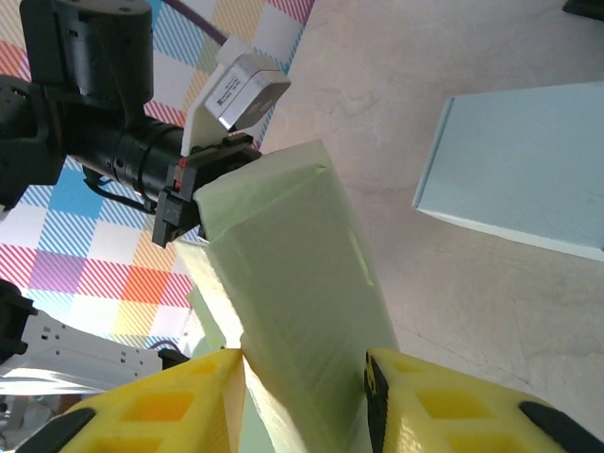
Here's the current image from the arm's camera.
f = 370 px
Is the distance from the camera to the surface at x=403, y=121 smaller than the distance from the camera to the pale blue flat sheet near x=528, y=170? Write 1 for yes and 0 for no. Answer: 0
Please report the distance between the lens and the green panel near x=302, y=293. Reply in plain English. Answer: 9.5 cm.
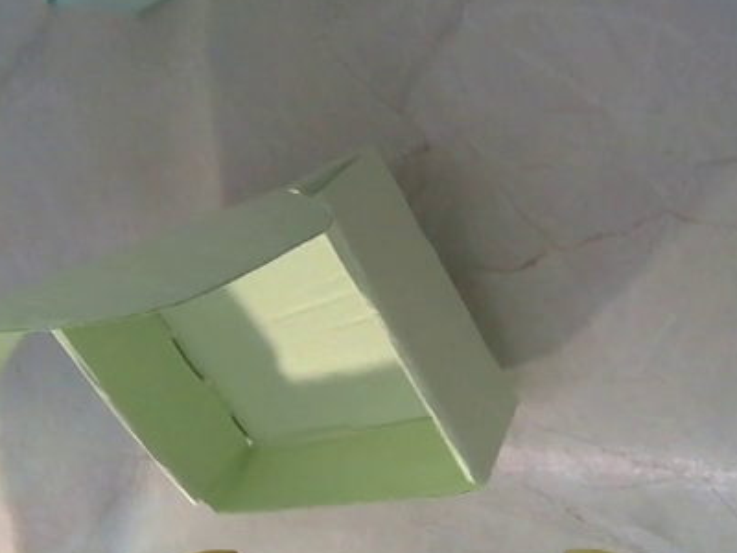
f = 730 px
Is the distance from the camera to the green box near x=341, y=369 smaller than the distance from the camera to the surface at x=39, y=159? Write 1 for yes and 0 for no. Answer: 1
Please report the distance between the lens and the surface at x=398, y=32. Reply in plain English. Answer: 25.2 cm.
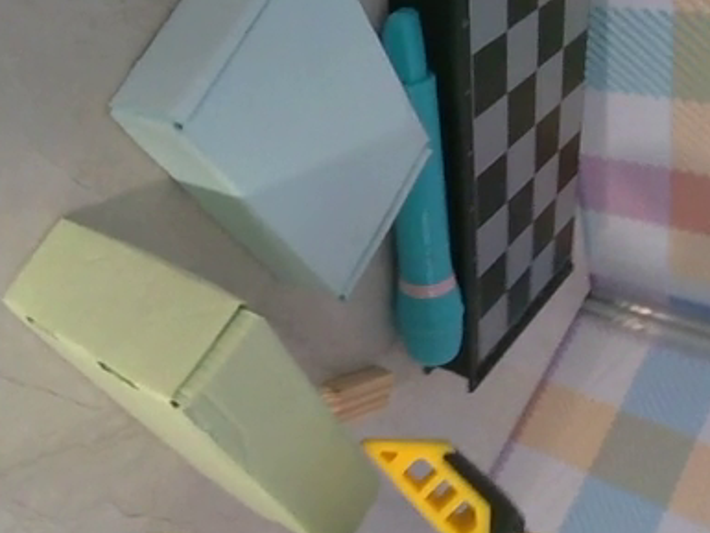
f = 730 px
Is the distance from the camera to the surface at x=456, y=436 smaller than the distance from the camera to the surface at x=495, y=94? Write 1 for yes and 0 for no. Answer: 0
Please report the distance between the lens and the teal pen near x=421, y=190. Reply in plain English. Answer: 43.5 cm.
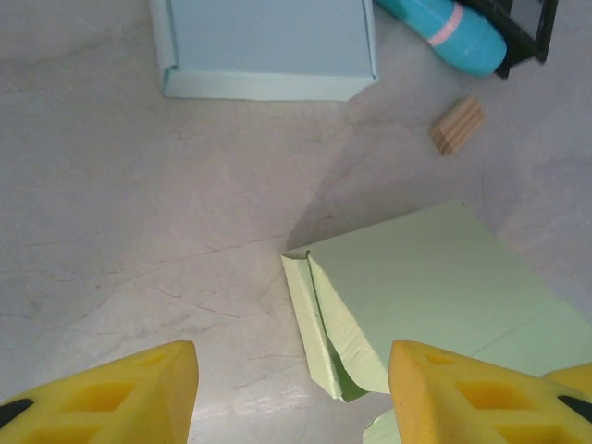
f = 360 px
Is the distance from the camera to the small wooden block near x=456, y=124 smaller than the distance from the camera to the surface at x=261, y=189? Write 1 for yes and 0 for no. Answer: 0
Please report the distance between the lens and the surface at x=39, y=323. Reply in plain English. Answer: 21.0 cm.
